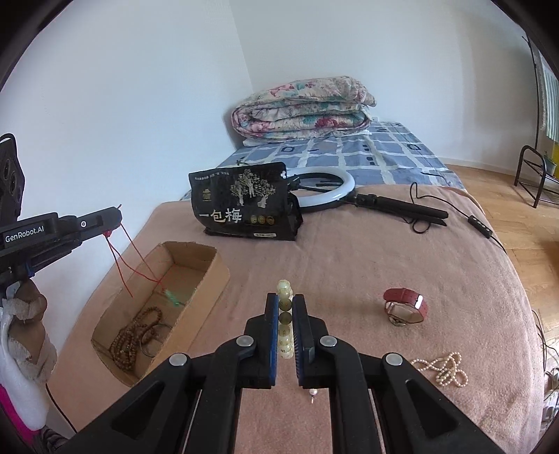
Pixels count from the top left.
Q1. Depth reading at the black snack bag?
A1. 416 mm

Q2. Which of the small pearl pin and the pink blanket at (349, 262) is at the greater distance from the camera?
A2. The pink blanket

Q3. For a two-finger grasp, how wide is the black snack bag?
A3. 146 mm

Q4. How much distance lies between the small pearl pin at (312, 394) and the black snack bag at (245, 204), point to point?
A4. 347 mm

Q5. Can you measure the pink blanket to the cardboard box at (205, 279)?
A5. 230 mm

